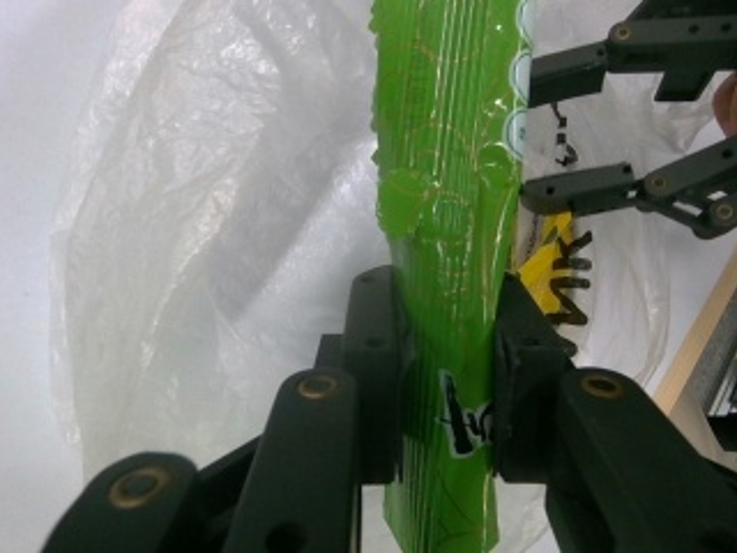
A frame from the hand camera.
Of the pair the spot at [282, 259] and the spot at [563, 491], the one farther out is the spot at [282, 259].
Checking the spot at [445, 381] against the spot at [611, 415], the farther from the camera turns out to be the spot at [445, 381].
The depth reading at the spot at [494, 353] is 9cm.
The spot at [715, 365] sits 123cm from the camera.
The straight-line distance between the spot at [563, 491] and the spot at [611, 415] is 2cm.
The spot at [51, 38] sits 20cm from the camera.
